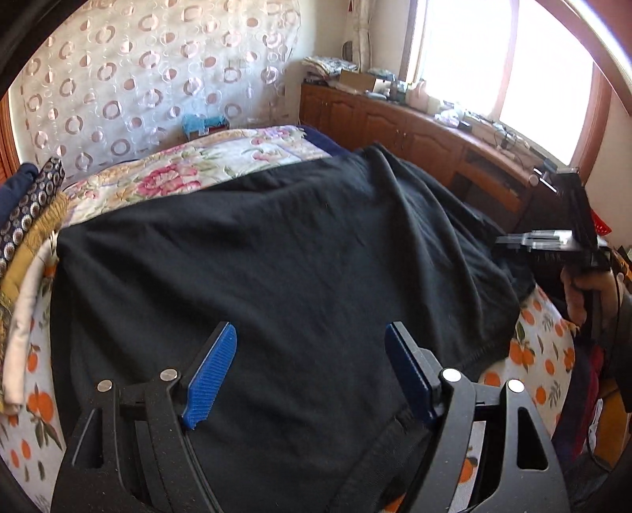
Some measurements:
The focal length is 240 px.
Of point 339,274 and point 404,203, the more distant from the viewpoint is point 404,203.
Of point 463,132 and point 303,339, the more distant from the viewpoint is point 463,132.
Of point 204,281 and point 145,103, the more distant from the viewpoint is point 145,103.
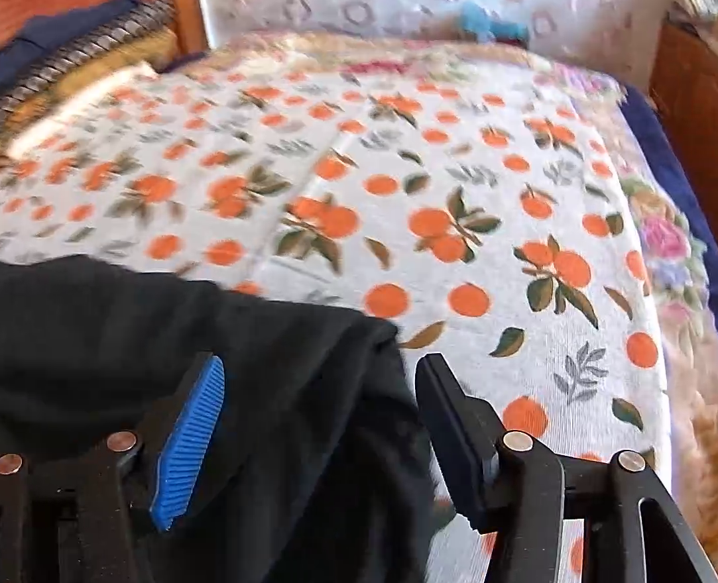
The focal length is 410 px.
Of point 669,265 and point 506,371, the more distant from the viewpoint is point 669,265.
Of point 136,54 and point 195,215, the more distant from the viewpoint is point 136,54.
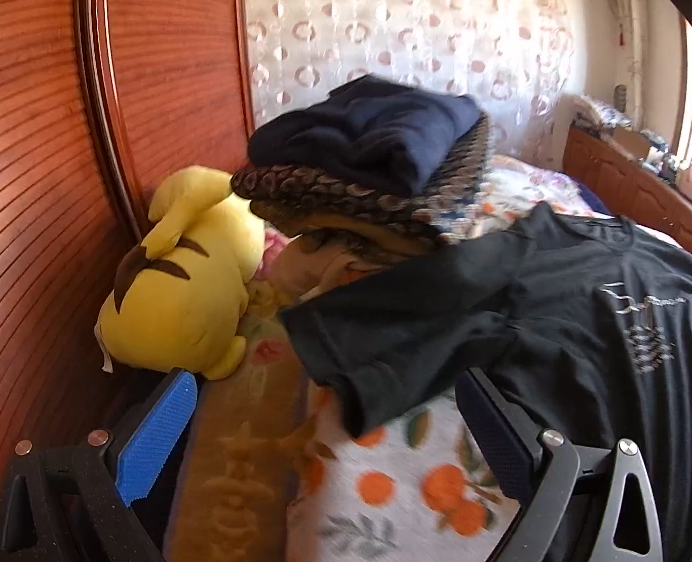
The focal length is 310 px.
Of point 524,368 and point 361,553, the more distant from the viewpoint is point 524,368.
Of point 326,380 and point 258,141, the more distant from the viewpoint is point 258,141.
